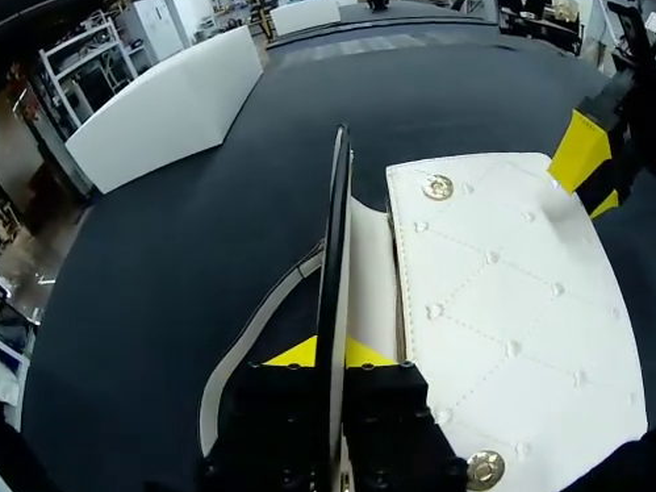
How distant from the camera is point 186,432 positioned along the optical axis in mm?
151

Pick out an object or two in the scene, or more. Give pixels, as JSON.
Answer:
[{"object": "white quilted bag", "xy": [501, 309]}]

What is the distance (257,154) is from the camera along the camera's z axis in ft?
1.132

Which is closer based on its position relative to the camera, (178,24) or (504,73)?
(504,73)

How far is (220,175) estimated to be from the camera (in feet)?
1.100

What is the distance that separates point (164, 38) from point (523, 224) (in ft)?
16.352

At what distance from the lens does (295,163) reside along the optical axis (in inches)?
12.23

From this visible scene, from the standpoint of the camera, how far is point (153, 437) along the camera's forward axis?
0.487 feet

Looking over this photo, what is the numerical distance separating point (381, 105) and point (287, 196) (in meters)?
0.211

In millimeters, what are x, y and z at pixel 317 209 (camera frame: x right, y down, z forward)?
(-10, -33, 256)

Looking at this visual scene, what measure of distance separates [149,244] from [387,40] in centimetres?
79.8

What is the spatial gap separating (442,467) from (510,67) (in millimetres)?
680

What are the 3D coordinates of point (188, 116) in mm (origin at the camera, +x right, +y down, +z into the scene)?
(-206, -190, 342)

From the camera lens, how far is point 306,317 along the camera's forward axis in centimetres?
19.2

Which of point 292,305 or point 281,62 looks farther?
point 281,62

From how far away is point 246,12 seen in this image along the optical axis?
3.412m

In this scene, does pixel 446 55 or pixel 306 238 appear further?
pixel 446 55

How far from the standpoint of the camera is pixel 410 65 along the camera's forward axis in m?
0.463
